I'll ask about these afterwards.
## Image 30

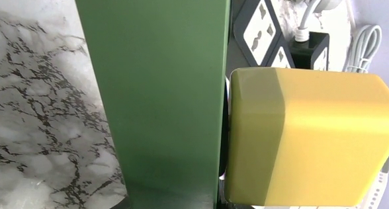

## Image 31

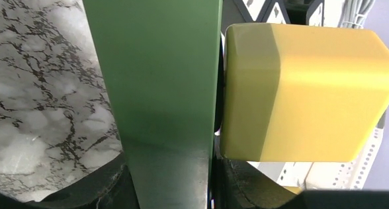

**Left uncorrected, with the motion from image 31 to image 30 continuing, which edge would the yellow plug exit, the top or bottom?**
bottom

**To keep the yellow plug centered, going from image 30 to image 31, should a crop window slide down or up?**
up

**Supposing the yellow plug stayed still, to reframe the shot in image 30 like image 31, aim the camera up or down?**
down

